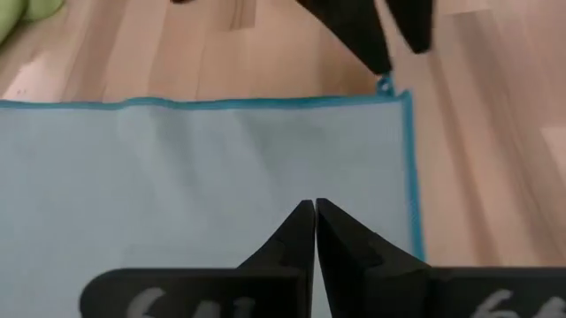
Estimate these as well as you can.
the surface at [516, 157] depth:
163 millimeters
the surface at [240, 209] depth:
176 millimeters
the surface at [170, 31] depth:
255 millimeters
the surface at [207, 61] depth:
232 millimeters
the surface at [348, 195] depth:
169 millimeters
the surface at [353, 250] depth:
65 millimeters
